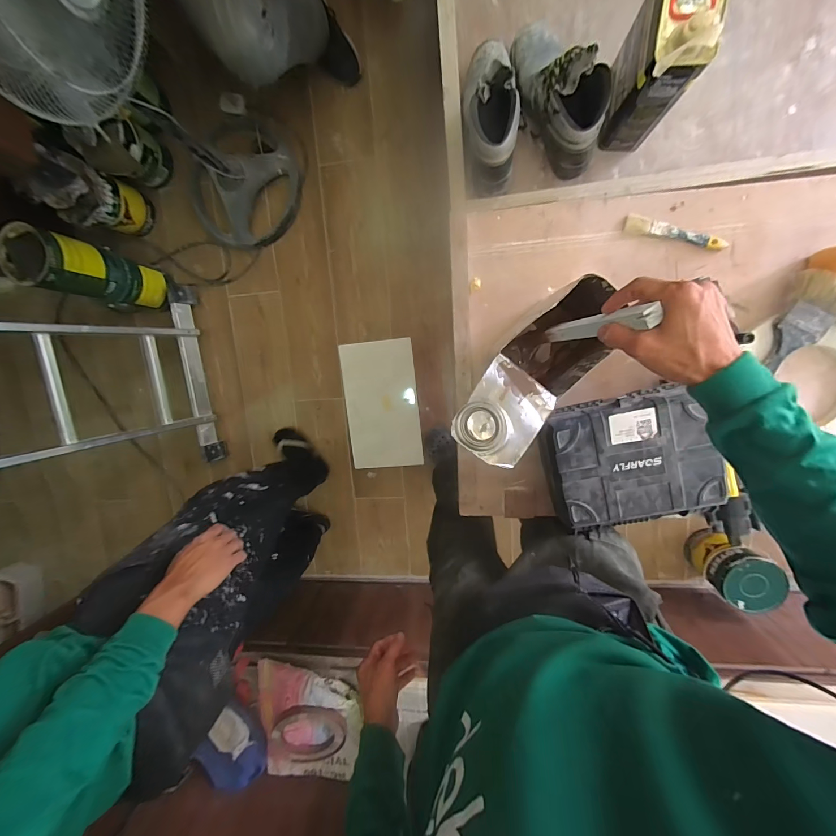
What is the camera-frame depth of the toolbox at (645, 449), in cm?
60.5
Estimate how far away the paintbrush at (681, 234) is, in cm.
62.6
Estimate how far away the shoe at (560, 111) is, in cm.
71.3
